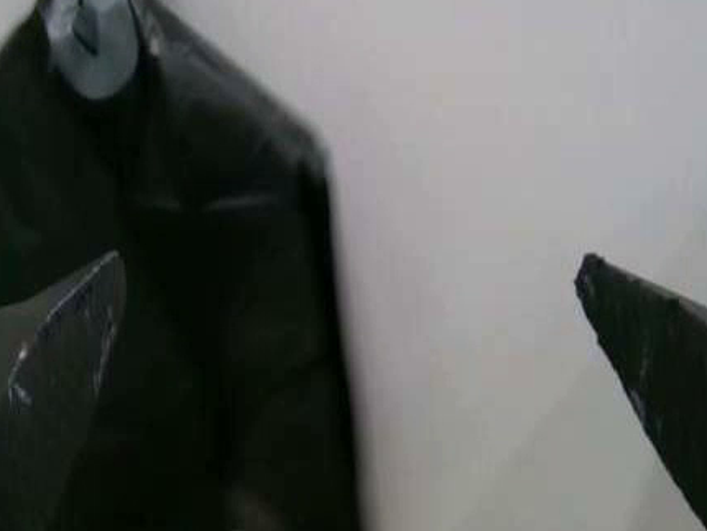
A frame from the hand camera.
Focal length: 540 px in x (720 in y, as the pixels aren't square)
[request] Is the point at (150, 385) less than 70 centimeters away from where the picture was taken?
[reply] yep
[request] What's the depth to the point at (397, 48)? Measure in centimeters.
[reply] The camera is 39.3 centimeters from the point at (397, 48).
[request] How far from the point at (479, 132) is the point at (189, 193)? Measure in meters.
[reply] The distance is about 0.218 meters.
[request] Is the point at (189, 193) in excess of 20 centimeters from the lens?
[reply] yep
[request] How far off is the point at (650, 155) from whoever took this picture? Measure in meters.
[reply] 0.431 meters or so.
